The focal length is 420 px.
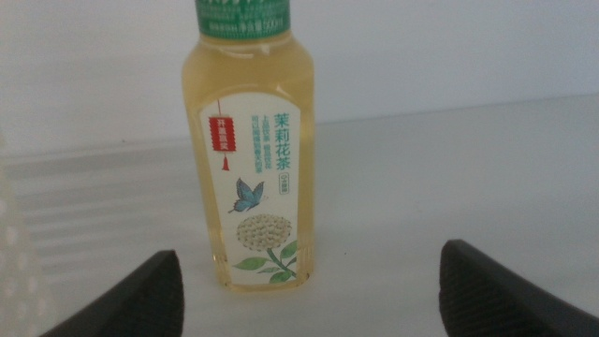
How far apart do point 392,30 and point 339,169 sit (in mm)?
142

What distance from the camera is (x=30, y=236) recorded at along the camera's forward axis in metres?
0.30

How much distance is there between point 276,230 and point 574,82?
410 mm

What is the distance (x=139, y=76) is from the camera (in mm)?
376

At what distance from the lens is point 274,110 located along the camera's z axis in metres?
0.18

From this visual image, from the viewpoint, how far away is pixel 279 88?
0.569 feet

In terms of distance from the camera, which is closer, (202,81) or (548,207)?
(202,81)

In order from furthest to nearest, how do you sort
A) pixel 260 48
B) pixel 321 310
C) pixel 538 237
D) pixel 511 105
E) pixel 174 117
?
pixel 511 105, pixel 174 117, pixel 538 237, pixel 321 310, pixel 260 48

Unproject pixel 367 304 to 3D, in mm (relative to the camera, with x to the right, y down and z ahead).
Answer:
(36, 77, 245)

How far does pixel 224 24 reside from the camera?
0.551ft

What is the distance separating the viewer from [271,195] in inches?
7.96

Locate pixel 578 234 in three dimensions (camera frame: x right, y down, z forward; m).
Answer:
(0.188, 0.044, 0.291)

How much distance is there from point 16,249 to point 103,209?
0.15 meters

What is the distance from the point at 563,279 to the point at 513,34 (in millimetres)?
259

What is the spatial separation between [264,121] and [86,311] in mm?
109

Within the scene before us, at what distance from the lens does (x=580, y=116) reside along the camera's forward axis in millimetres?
443

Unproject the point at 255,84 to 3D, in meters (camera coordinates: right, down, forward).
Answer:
(-0.020, -0.035, 0.170)

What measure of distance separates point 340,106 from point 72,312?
0.29 metres

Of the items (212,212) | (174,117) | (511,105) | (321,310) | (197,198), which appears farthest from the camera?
(511,105)

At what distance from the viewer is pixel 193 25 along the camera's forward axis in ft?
1.18

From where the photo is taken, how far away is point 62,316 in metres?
0.24

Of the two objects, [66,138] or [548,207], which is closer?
[548,207]

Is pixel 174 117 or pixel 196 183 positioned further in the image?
pixel 174 117
